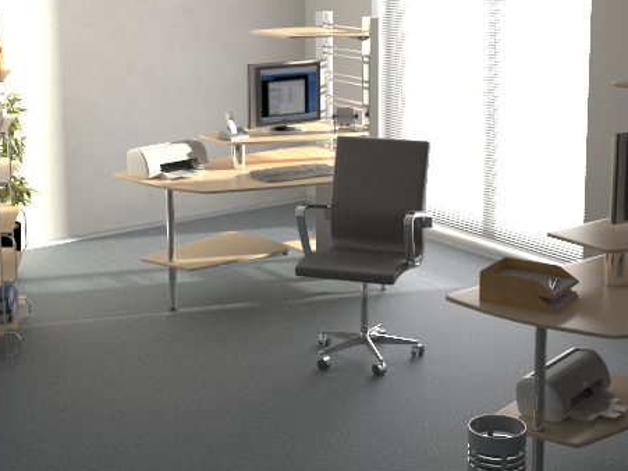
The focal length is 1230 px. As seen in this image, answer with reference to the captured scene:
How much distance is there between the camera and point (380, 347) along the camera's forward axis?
6.31m

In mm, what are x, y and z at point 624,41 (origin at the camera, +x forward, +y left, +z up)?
(6661, -1704, 1064)

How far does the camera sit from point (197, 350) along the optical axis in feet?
20.7

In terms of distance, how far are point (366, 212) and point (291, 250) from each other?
1.94 meters

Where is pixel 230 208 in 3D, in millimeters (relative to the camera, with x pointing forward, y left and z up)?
(9063, 609, 202)

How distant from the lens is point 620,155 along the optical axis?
4886 mm

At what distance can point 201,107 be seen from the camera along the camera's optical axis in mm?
8737

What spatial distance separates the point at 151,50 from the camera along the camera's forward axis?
27.6 ft

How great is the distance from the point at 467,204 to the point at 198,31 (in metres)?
2.25

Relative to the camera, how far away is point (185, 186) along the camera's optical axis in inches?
261

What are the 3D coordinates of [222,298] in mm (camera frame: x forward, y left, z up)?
(7113, 522, -357)

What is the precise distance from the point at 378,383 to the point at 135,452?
1244 millimetres

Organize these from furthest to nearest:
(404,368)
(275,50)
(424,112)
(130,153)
(275,50)
(424,112)
(130,153)
(404,368)

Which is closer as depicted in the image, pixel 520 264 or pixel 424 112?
pixel 520 264

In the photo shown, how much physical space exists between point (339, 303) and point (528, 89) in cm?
176

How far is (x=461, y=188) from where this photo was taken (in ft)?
27.1

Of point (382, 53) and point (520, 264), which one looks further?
point (382, 53)

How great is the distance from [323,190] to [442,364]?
1.64m

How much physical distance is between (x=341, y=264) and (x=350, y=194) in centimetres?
51

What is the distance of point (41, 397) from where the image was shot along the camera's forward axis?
226 inches

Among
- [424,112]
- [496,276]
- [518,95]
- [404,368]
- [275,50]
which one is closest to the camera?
[496,276]

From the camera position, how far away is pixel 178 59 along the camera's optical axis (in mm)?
8550

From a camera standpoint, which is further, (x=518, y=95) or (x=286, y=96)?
(x=518, y=95)
